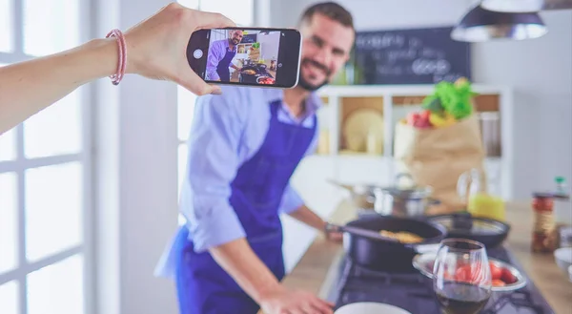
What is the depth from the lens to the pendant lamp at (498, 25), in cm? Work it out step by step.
Edge pixels: (451, 30), (546, 30)
Physical size across the view ≈ 25.8 cm
Size in the image = 546 - 451 = 95 px
Focal length ≈ 510 px
Depth = focal length × physical size / size in the image = 510 × 25.8 / 95 = 138.5 cm
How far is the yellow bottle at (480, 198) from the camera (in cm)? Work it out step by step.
Edge pixels: (467, 170), (504, 221)
Physical size across the view ≈ 16.9 cm
Size in the image = √((504 - 467)² + (221 - 170)²) = 63 px
Depth = focal length × physical size / size in the image = 510 × 16.9 / 63 = 136.8 cm
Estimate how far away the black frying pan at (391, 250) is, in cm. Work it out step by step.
Edge pixels: (342, 226), (445, 236)
Physical size across the view ≈ 18.6 cm
Size in the image = √((445 - 342)² + (236 - 226)²) = 103 px
Depth = focal length × physical size / size in the image = 510 × 18.6 / 103 = 92.1 cm
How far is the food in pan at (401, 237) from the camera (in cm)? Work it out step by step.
Edge pixels: (380, 234), (423, 239)
Physical size across the view ≈ 8.7 cm
Size in the image = √((423 - 380)² + (239 - 234)²) = 43 px
Depth = focal length × physical size / size in the image = 510 × 8.7 / 43 = 103.2 cm
